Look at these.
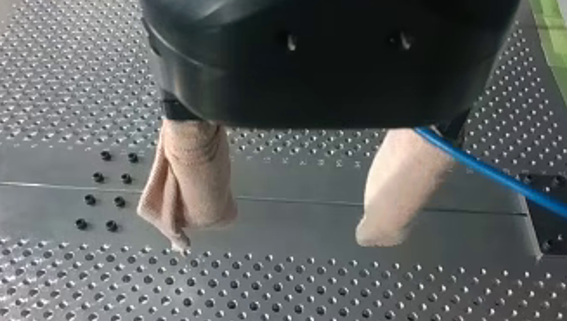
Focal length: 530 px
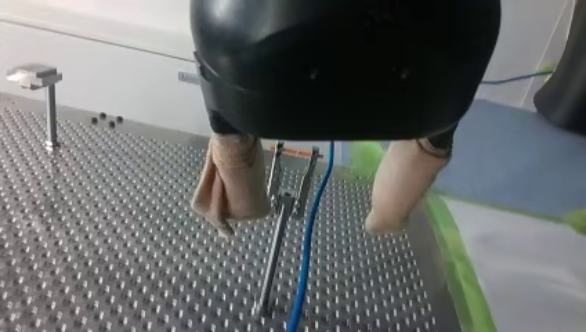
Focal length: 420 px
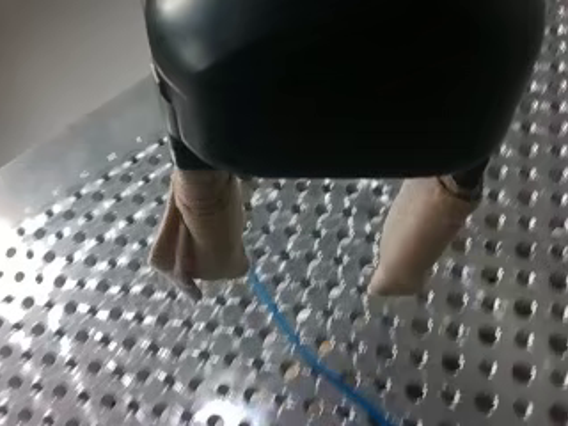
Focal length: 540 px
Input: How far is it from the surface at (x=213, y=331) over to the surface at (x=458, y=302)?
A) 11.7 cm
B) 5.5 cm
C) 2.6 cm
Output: A
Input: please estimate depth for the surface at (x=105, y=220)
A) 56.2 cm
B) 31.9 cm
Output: B
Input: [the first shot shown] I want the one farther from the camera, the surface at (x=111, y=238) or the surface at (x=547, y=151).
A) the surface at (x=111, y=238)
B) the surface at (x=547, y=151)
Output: B
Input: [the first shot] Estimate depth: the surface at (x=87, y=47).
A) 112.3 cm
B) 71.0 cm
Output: B
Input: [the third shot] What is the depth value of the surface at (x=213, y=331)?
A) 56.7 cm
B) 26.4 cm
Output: B
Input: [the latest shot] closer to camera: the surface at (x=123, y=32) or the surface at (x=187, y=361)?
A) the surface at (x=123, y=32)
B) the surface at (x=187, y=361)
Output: B
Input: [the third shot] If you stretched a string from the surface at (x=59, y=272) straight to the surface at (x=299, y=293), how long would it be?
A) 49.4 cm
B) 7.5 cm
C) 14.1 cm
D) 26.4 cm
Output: C
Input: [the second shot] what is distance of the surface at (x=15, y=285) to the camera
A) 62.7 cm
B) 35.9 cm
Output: B
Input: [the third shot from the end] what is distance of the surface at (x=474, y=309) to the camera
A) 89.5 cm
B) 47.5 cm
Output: B
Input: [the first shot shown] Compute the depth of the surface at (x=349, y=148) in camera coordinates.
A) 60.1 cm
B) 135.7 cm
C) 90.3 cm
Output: A
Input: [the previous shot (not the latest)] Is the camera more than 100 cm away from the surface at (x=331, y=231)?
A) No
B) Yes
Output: A
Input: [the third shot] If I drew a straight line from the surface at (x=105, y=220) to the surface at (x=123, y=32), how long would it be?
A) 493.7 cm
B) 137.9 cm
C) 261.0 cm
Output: B
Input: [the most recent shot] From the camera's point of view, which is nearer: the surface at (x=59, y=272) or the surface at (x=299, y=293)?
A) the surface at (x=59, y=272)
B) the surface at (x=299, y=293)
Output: B
